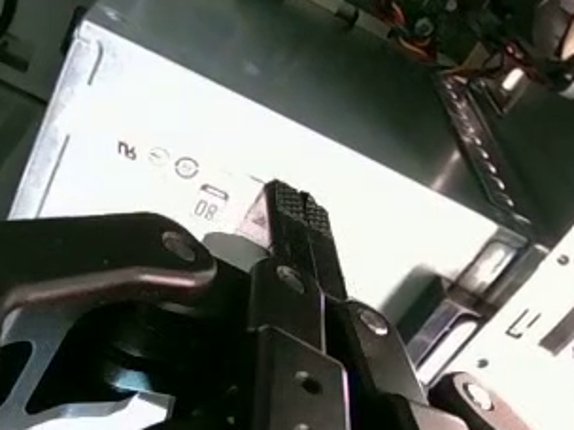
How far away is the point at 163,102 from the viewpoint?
201mm

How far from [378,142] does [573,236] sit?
0.060 metres

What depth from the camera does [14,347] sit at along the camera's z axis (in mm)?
90

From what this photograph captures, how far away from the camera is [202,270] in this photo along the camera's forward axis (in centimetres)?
11.2

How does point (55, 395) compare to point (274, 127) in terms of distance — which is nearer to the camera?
point (55, 395)

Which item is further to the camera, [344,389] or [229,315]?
[229,315]

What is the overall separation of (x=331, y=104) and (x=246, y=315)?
13.1 centimetres

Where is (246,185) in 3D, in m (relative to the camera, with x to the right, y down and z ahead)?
(-0.012, -0.008, 0.213)

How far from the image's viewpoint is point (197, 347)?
0.374 ft

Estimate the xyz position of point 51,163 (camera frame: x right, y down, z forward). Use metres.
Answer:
(-0.066, -0.015, 0.209)

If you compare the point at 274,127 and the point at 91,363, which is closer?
the point at 91,363

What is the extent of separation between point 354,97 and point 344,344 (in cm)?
14.5

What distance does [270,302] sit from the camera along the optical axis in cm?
11.5

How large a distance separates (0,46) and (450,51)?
20.2cm

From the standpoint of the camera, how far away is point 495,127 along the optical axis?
11.93 inches

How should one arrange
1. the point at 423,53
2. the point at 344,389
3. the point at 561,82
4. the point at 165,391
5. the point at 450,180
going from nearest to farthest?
the point at 344,389, the point at 165,391, the point at 561,82, the point at 450,180, the point at 423,53

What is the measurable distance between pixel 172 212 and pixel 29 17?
0.172 metres

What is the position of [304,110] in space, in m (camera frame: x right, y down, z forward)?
(0.005, -0.029, 0.216)

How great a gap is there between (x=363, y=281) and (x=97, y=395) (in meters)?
0.128

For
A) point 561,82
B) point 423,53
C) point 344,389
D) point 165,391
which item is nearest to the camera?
point 344,389

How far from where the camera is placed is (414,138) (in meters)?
0.245

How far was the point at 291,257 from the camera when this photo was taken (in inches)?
5.55

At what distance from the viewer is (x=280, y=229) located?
0.151 meters
